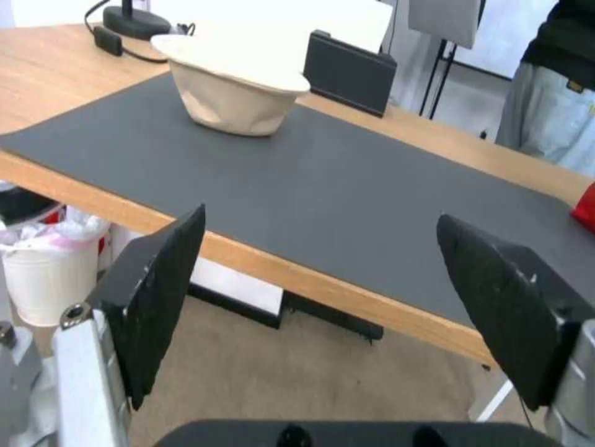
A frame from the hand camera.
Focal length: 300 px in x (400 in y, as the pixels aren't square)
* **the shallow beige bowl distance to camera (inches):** 14.6
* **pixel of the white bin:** (x=49, y=272)
